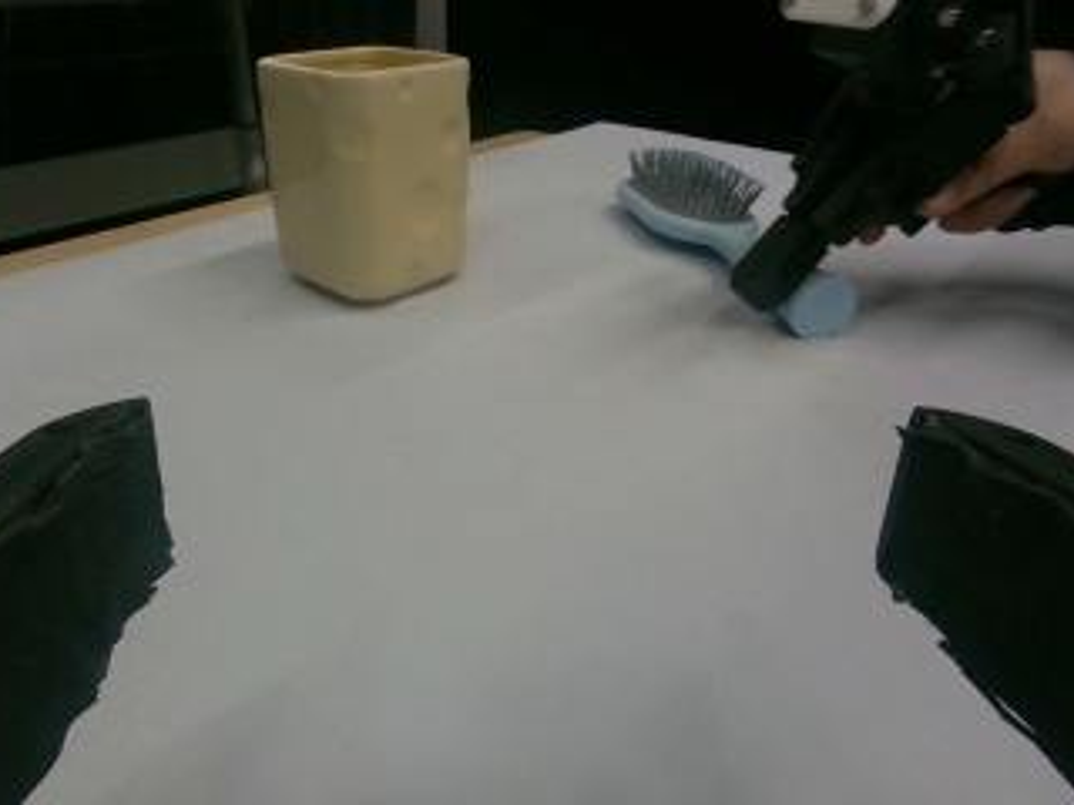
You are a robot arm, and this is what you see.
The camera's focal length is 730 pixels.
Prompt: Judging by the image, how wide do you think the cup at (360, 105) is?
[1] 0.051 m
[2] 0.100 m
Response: 2

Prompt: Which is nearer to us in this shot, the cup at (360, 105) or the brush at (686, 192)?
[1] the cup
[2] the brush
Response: 1

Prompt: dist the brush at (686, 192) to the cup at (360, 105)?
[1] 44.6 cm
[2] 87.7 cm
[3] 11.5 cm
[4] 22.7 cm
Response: 4

